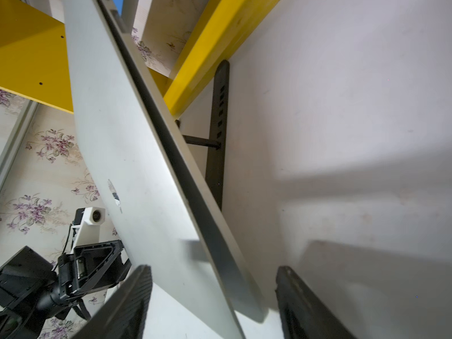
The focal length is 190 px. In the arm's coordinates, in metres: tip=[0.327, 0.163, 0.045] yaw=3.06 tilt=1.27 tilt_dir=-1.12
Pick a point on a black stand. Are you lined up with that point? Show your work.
Black stand: at (216, 141)
Going straight down, the gripper lands at: (210, 276)
Gap right in the picture: about -0.050 m (measured parallel to the ground, though from here the point appears right of the landing spot)
Gap up in the picture: about 0.120 m
Picture right, in the arm's axes = (cos(yaw), sin(yaw)) = (cos(3.06), sin(3.06)) = (-0.997, 0.082)
Picture up, in the arm's axes = (-sin(yaw), cos(yaw)) = (-0.082, -0.997)
Move = gap right * picture right + gap up * picture up = -0.050 * (-0.997, 0.082) + 0.120 * (-0.082, -0.997) = (0.040, -0.124) m
Target = tip + move = (0.327, 0.163) + (0.040, -0.124) = (0.367, 0.039) m
Length of the move = sqrt(0.040^2 + (-0.124)^2) = 0.130 m
Lined up (within 0.02 m)? 0.130 >= 0.02, so no
